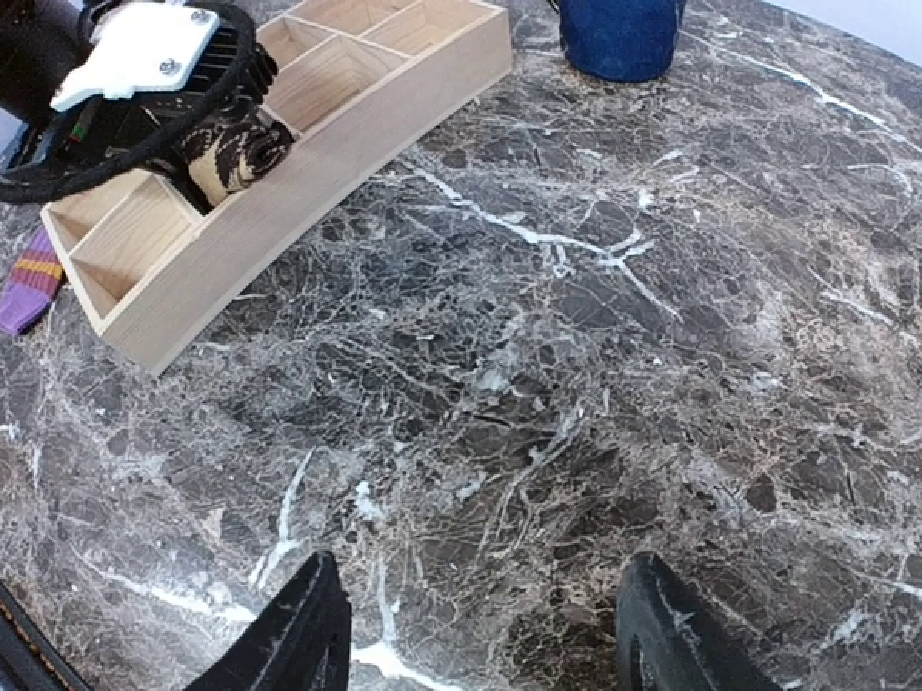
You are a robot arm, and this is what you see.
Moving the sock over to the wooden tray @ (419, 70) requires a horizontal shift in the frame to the right.
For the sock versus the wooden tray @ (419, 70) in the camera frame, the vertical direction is down.
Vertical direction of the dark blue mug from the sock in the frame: up
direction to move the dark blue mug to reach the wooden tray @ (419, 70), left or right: left
